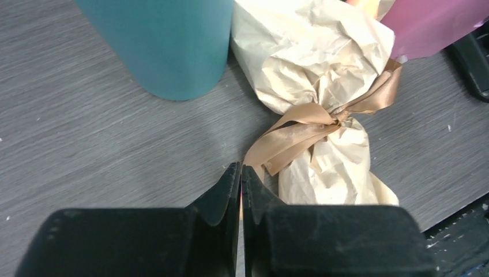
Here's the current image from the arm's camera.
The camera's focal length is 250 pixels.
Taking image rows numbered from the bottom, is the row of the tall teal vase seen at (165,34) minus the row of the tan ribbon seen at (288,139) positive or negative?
positive
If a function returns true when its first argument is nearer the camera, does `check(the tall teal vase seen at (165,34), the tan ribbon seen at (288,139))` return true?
yes
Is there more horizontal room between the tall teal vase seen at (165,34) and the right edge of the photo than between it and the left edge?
yes
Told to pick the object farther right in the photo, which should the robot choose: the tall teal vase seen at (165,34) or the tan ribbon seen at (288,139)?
the tan ribbon
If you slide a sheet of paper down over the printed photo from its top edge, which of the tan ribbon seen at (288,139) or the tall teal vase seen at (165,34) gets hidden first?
the tall teal vase
